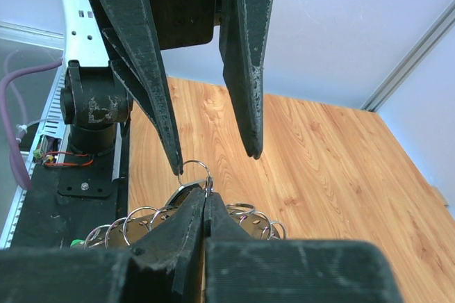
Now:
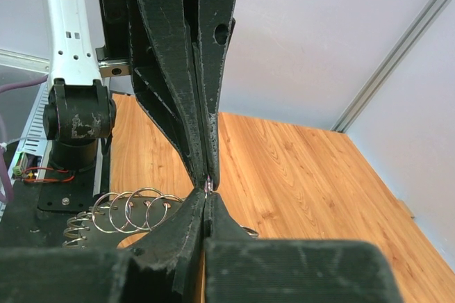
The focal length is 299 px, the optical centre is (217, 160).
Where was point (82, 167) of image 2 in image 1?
[101, 150]
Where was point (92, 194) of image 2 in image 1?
[111, 179]
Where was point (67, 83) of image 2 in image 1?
[81, 64]
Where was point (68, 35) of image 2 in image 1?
[81, 14]
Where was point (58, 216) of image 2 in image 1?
[77, 201]
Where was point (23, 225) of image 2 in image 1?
[44, 210]
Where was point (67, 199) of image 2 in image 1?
[86, 184]
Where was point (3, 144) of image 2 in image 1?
[24, 127]
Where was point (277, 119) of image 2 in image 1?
[303, 96]
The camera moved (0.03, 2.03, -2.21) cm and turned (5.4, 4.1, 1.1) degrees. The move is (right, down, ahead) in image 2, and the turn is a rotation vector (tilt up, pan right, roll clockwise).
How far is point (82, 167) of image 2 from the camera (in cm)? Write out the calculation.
In image 1: (101, 150)
Lens distortion: small
Without the rotation = (101, 150) rotated by (-5.4, -4.1, -1.1) degrees = (76, 181)
Parallax in y = 181 - 167 = 14 px
Pixels from centre = 181 - 160 = 21 px
Depth = (focal length × move down - pixels from centre × move ahead) / parallax = (299 × 2.03 - 21 × (-2.21)) / 14 = (606.97 - (-46.41)) / 14 = 653.38 / 14 = 46.7 cm
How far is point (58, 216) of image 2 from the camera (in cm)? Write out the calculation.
In image 1: (77, 201)
Lens distortion: small
Without the rotation = (77, 201) rotated by (-5.4, -4.1, -1.1) degrees = (48, 235)
Parallax in y = 235 - 216 = 19 px
Pixels from centre = 235 - 160 = 75 px
Depth = (focal length × move down - pixels from centre × move ahead) / parallax = (299 × 2.03 - 75 × (-2.21)) / 19 = (606.97 - (-165.75)) / 19 = 772.72 / 19 = 40.7 cm
